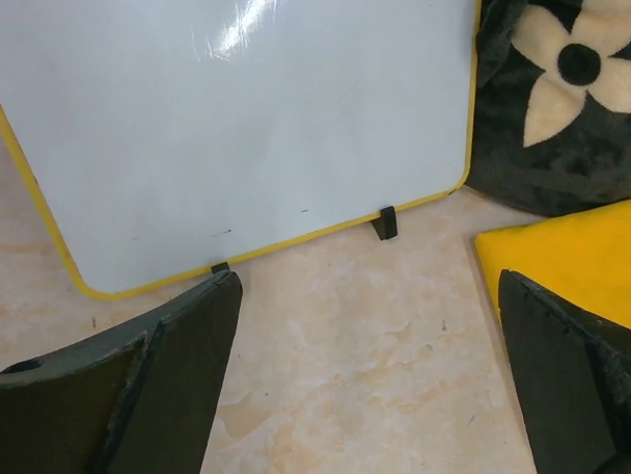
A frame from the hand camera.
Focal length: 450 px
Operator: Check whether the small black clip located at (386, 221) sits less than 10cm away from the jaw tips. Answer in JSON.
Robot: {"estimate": false}
